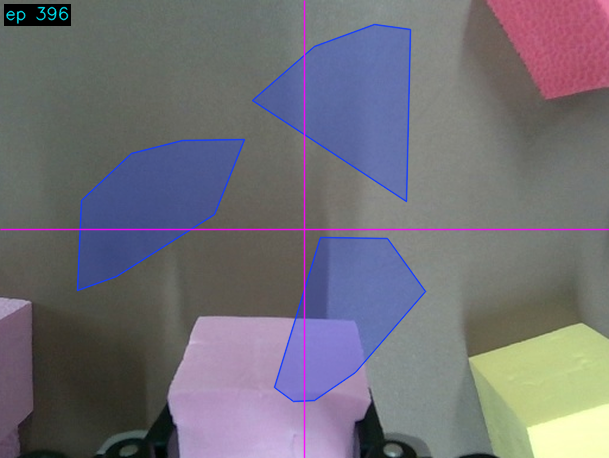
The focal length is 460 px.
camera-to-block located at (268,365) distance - 5.5 in
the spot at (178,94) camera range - 8.3 in
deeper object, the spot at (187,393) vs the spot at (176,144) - The spot at (176,144)
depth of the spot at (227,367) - 5.4 in
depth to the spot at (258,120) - 8.4 in
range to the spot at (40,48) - 8.1 in
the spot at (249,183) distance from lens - 8.6 in
